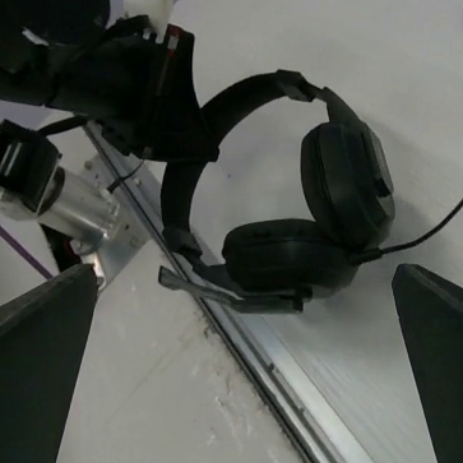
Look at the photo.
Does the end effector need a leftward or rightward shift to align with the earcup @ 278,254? right
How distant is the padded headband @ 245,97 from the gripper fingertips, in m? ~0.279 m
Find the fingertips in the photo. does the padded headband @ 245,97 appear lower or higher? higher
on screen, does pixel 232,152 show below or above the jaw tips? above
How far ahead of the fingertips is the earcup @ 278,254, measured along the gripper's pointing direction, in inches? ~3.8 in
